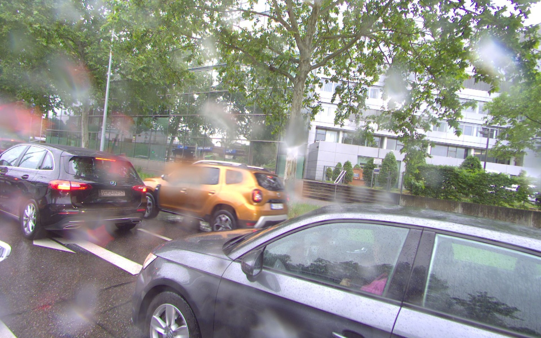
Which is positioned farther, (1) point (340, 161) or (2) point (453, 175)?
(1) point (340, 161)

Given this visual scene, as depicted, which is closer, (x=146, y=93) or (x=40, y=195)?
(x=40, y=195)

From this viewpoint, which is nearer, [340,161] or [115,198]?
[115,198]

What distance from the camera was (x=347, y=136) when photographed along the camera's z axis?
46.4 m

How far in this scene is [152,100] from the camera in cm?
1859

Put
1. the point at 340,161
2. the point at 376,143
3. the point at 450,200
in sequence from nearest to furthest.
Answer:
the point at 376,143 → the point at 450,200 → the point at 340,161

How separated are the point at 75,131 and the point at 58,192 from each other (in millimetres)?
40378

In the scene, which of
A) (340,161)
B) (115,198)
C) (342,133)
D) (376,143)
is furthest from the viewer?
(342,133)

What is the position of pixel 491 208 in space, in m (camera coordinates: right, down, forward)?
(11.05, 1.53, 13.97)

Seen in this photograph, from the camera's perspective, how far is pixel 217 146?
23638mm

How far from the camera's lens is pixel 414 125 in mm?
8696

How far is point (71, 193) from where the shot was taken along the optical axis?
4391mm

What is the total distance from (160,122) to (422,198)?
3144 cm

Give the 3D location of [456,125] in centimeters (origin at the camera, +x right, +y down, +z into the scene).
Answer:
(541, -145, 814)

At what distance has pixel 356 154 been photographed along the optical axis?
3795cm

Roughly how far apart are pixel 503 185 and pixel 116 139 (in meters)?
52.6

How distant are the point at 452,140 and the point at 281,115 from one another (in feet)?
145

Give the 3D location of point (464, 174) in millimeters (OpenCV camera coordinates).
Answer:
(11851, -131, 17086)

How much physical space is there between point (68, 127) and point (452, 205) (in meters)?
44.8

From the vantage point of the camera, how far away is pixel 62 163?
447cm

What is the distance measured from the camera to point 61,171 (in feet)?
14.2

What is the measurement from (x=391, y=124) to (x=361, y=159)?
31235 mm

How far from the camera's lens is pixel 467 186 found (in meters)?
14.8
